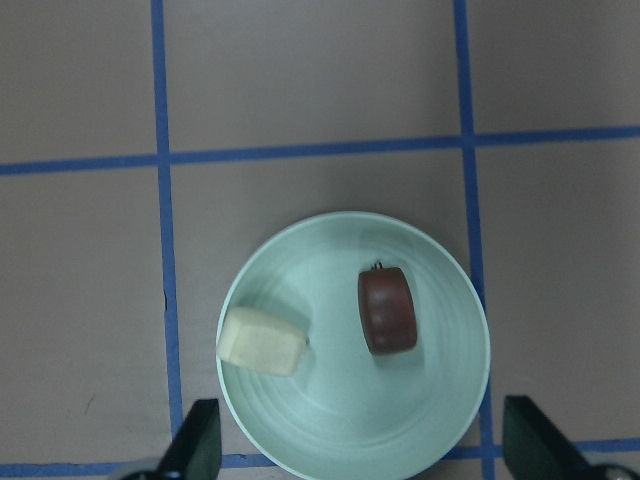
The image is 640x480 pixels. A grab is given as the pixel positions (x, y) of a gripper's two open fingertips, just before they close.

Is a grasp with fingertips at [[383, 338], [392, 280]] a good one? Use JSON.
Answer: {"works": false, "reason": "too_narrow"}

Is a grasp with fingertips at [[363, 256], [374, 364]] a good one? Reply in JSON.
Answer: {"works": true}

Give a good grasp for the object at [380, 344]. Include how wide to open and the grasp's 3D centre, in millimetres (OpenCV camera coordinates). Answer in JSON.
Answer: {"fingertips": [[347, 313], [423, 303]], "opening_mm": 58, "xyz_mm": [46, 53, 351]}

